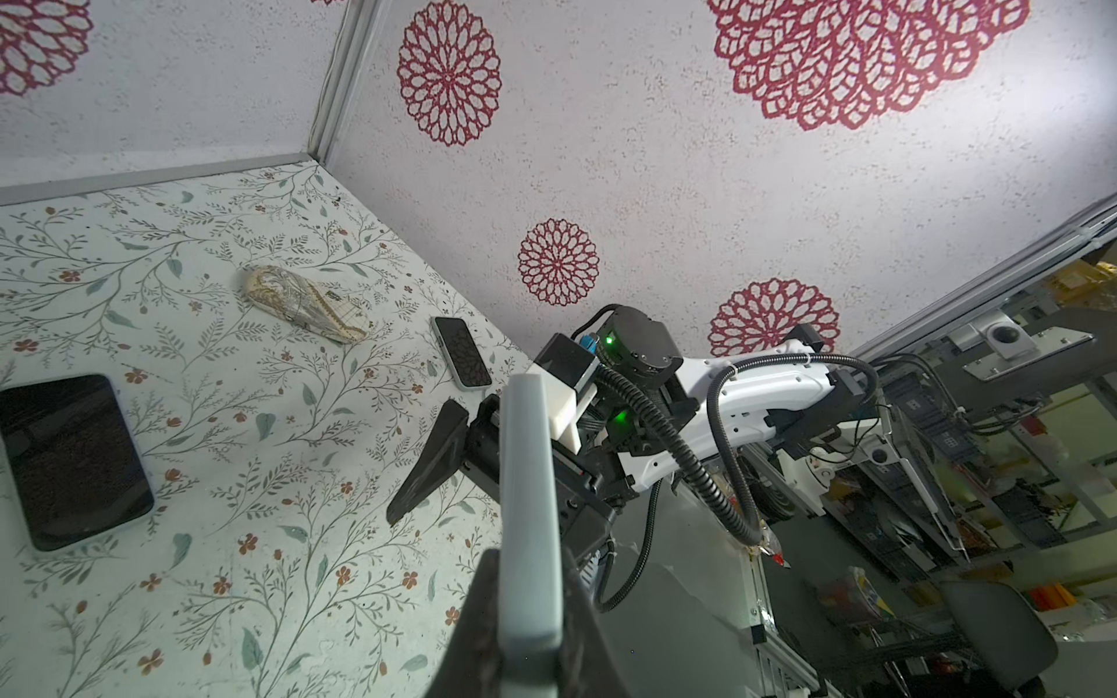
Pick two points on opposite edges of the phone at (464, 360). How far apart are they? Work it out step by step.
True span ≈ 14.1 cm
Opposite edges: (444, 317), (477, 388)
Span in the image = √((477 − 444)² + (388 − 317)²) = 78 px
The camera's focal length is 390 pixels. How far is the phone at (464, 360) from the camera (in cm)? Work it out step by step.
Distance from the camera = focal length × true span ÷ span in the image = 390 × 14.1 ÷ 78 = 70.5 cm
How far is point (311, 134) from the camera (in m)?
0.789
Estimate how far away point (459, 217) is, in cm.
82.3
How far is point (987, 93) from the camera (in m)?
0.515
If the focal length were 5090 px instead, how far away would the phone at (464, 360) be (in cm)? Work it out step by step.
Distance from the camera = focal length × true span ÷ span in the image = 5090 × 14.1 ÷ 78 = 920.1 cm
